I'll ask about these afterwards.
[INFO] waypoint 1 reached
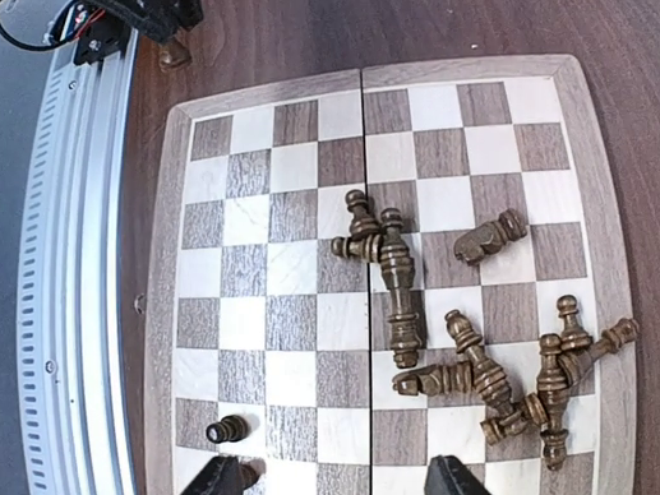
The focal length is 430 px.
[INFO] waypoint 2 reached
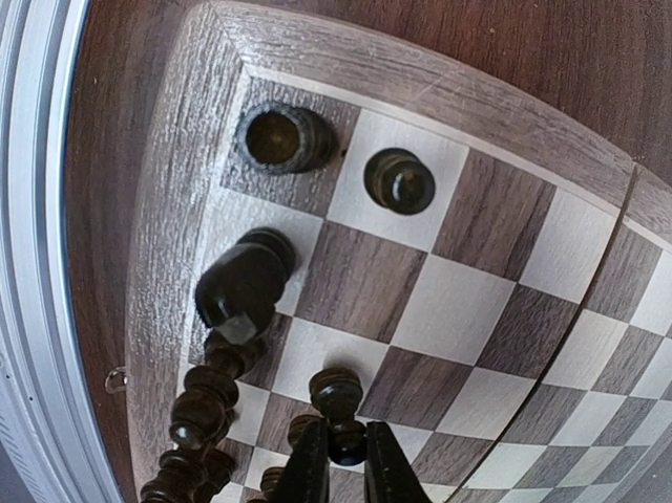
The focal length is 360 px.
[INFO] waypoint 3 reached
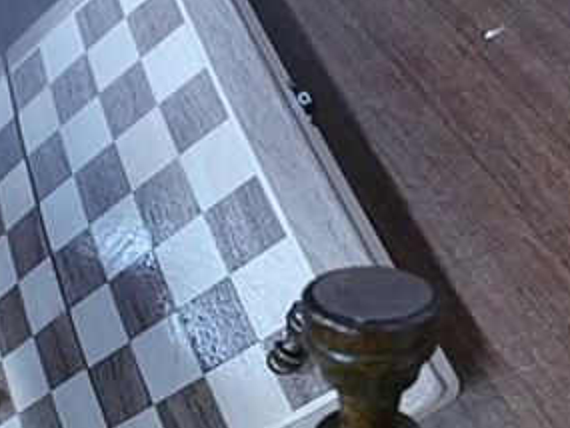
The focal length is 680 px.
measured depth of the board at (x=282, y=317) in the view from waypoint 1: 24cm
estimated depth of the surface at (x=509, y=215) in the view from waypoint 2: 9cm
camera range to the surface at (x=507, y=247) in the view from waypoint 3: 25cm
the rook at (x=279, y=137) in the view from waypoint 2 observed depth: 6cm
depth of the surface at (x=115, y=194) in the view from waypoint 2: 12cm
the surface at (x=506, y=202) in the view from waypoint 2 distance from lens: 9cm
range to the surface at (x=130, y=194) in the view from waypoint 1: 32cm
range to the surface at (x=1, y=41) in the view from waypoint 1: 46cm
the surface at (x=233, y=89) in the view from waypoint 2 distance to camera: 8cm
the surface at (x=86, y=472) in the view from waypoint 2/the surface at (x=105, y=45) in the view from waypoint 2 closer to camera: the surface at (x=105, y=45) in the view from waypoint 2
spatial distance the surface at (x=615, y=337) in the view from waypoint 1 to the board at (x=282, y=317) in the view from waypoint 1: 18cm
